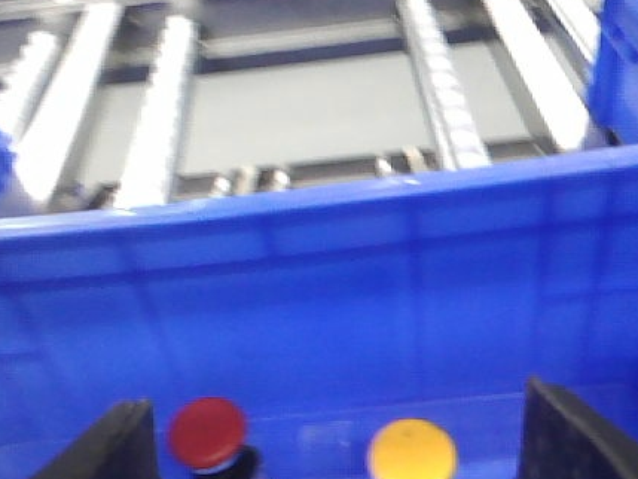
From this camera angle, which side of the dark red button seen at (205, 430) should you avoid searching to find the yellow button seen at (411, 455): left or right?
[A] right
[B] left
B

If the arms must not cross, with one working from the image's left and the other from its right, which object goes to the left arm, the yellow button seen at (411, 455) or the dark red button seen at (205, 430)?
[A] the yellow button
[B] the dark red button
B

